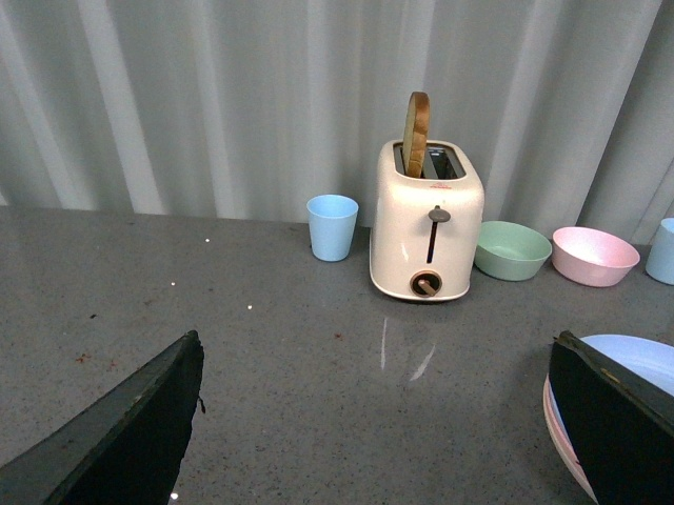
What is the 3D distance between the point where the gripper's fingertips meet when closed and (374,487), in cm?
30.6

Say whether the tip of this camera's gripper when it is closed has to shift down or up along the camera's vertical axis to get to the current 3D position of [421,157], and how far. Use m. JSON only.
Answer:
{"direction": "up", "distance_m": 0.151}

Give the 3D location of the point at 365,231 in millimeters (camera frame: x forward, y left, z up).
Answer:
(742, -51, 47)

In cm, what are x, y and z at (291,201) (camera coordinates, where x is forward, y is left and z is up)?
(75.4, 8.2, 10.2)

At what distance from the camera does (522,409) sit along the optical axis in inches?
16.92

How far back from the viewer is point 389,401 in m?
0.432

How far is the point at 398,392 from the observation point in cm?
44.2

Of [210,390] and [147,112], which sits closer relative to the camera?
[210,390]

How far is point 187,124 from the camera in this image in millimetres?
697

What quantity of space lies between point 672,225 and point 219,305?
713mm

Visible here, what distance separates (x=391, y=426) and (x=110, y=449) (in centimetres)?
37.7

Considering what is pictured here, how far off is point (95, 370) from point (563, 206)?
70.6cm

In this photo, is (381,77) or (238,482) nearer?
(238,482)

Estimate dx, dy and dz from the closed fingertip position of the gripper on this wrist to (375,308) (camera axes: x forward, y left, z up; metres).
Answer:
(0.458, -0.042, -0.045)

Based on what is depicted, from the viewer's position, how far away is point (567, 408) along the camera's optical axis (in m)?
0.092

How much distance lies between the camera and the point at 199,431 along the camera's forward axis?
394 millimetres

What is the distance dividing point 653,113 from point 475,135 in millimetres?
251

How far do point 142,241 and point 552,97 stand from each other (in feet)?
2.251

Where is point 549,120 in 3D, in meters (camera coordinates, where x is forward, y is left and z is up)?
(0.643, -0.327, 0.213)

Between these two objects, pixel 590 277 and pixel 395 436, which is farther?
pixel 590 277

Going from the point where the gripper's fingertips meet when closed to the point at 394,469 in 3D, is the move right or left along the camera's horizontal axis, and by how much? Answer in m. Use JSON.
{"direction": "right", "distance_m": 0.042}

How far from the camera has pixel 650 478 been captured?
7.2 cm

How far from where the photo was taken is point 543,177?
0.687 m

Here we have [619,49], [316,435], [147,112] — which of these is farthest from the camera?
[147,112]

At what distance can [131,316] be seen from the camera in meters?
0.534

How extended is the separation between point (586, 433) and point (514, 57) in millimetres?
617

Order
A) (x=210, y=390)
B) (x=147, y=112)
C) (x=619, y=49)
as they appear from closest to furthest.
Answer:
(x=210, y=390)
(x=619, y=49)
(x=147, y=112)
